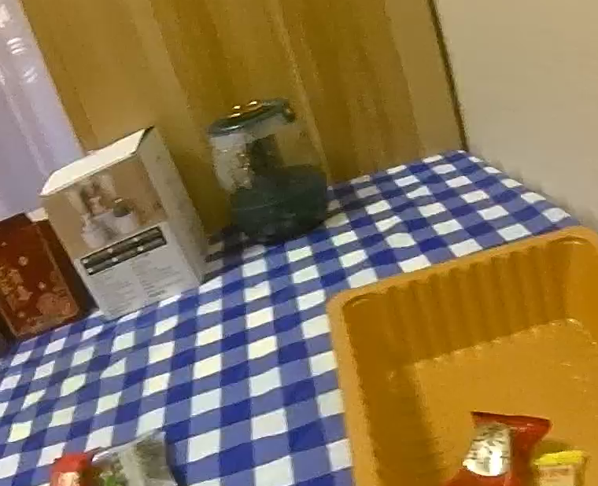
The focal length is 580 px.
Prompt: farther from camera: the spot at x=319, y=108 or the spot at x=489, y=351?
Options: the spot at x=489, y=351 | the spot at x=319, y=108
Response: the spot at x=319, y=108

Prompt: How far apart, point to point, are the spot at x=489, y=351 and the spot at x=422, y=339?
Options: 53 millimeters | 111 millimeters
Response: 53 millimeters

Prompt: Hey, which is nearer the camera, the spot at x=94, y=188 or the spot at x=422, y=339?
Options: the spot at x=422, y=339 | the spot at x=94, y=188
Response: the spot at x=422, y=339

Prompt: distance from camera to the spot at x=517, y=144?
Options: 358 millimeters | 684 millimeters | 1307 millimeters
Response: 684 millimeters

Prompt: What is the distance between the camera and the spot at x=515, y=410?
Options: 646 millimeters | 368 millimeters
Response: 368 millimeters

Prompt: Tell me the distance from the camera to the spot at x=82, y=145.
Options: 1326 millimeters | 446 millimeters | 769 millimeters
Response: 769 millimeters

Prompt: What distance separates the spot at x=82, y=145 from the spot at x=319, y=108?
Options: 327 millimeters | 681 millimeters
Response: 327 millimeters

